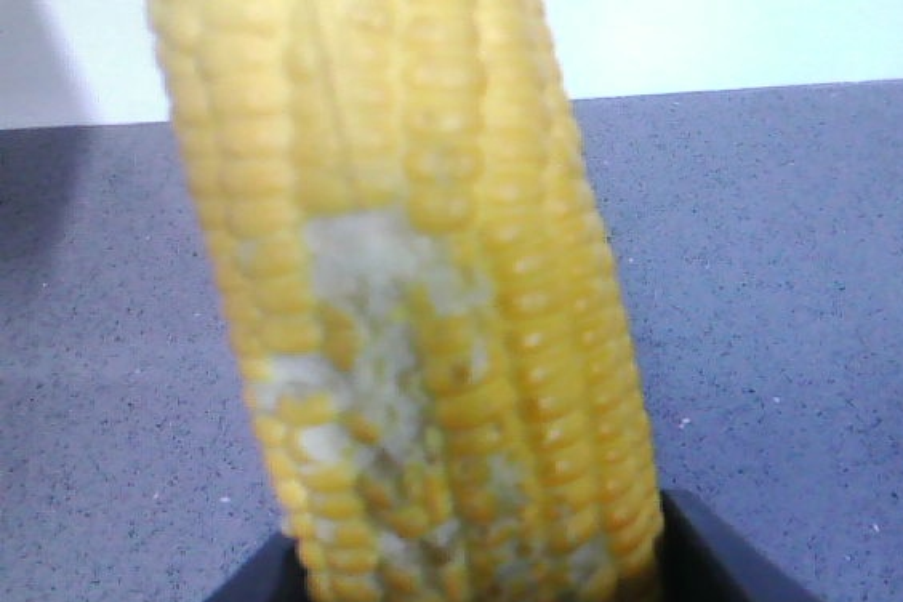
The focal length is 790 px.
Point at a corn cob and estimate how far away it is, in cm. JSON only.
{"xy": [413, 268], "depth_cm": 9.0}
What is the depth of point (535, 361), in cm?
9.6
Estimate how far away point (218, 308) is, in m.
0.488
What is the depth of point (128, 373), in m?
0.484
